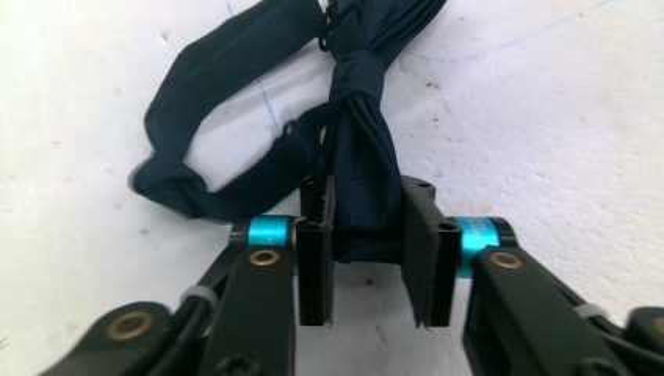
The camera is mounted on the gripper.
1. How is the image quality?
The photo is brightly lit and fairly clear, though a little soft and grainy.
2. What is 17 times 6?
102
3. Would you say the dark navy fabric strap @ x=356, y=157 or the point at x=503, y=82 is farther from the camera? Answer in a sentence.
Of the dark navy fabric strap @ x=356, y=157 and the point at x=503, y=82, the one farther from the camera is the point at x=503, y=82.
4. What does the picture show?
A black robotic gripper with bright blue parts is positioned around a dark navy fabric item with a knot and a looped strap, on a marked white surface.
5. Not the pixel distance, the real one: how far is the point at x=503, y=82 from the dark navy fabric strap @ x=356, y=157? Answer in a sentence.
The distance separating the point at x=503, y=82 and the dark navy fabric strap @ x=356, y=157 is roughly 0.07m.
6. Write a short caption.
Robot gripper closing in on a knotted navy fabric item.
